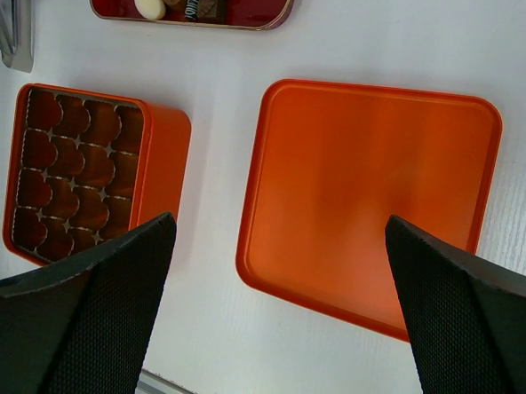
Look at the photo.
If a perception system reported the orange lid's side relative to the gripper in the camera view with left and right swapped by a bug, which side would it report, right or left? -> Left
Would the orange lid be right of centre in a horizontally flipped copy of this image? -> No
